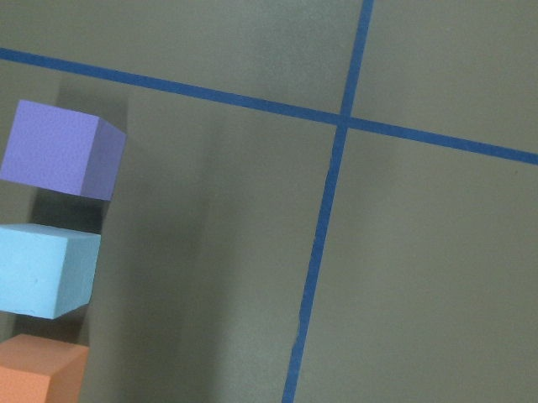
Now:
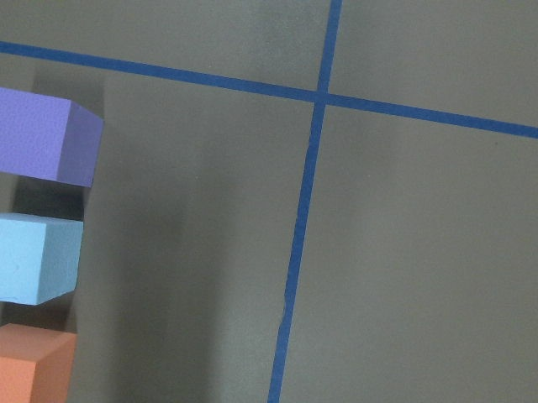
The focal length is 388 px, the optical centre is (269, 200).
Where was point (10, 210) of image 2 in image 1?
[28, 221]
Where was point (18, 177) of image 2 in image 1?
[39, 190]
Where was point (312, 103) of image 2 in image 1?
[334, 126]
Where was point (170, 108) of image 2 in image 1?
[193, 125]
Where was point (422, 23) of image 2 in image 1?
[446, 51]
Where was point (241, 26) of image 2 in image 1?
[267, 47]
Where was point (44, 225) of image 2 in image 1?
[65, 239]
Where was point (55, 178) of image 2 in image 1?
[79, 192]
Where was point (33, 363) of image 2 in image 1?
[47, 376]
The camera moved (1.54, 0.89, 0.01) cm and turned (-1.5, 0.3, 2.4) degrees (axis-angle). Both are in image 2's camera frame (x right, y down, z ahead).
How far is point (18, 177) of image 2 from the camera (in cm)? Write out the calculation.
In image 1: (39, 190)
Lens distortion: small
Corrected for the turn = (39, 190) rotated by (1.5, -0.3, -2.4) degrees = (36, 190)
Shift in x = 36 - 18 = 18 px
Pixels from centre = 36 - 269 = -233 px
Depth = (focal length · move right - pixels from centre · move ahead) / shift = (388 · 1.54 - (-233) · 0.01) / 18 = (597.52 - (-2.33)) / 18 = 599.85 / 18 = 33.3 cm
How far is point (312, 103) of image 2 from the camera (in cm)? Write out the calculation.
In image 1: (334, 126)
Lens distortion: small
Corrected for the turn = (334, 126) rotated by (1.5, -0.3, -2.4) degrees = (329, 113)
Shift in x = 329 - 312 = 17 px
Pixels from centre = 329 - 269 = 60 px
Depth = (focal length · move right - pixels from centre · move ahead) / shift = (388 · 1.54 - 60 · 0.01) / 17 = (597.52 - 0.6) / 17 = 596.92 / 17 = 35.1 cm
